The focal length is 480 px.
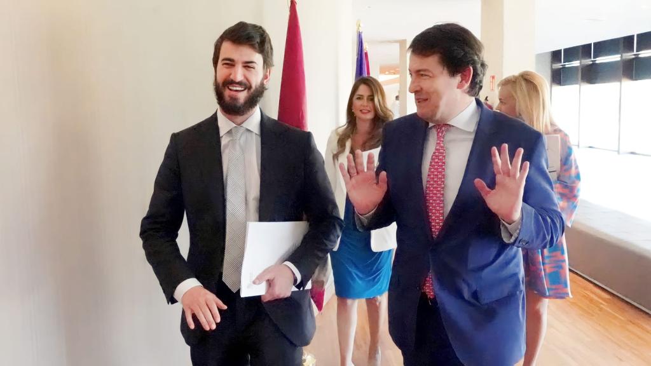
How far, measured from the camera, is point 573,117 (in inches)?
691

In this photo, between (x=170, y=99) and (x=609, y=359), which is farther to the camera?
(x=609, y=359)

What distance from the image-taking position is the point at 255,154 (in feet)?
4.94

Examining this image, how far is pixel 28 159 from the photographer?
1.40 metres

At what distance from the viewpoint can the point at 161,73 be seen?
6.57ft

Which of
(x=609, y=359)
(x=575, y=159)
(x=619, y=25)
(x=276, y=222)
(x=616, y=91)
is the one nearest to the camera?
(x=276, y=222)

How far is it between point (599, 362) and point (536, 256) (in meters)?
1.17

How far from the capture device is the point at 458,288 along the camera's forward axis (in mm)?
1371

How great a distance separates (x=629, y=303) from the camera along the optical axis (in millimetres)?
4012

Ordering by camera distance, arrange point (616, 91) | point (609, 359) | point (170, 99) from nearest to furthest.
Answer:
1. point (170, 99)
2. point (609, 359)
3. point (616, 91)

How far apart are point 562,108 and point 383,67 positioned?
8.49 meters

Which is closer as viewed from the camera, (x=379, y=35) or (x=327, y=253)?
(x=327, y=253)

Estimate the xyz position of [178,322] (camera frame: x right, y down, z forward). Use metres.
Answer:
(-0.67, 0.64, 2.20)

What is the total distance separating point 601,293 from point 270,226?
13.1 ft

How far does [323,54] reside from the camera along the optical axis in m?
4.01

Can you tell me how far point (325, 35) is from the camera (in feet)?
13.4

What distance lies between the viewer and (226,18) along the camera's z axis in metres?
2.47

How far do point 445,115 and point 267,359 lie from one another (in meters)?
0.89

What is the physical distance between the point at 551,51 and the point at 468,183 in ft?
62.9

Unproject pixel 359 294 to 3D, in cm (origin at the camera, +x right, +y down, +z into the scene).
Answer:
(20, 66, 285)

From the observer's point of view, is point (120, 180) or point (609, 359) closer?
point (120, 180)

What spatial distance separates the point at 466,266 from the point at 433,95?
0.50 metres

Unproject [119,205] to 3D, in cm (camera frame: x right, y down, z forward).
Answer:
(-77, 8, 179)
